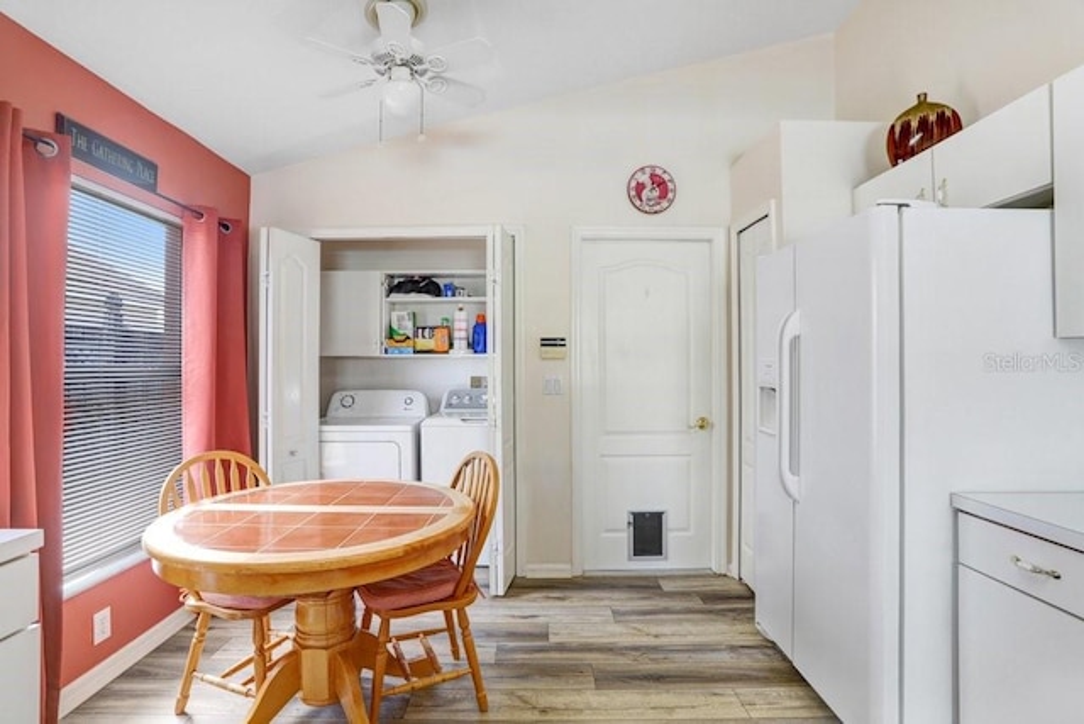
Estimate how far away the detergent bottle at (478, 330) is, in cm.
360.9
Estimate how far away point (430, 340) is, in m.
3.654
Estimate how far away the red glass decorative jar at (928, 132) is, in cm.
218.4
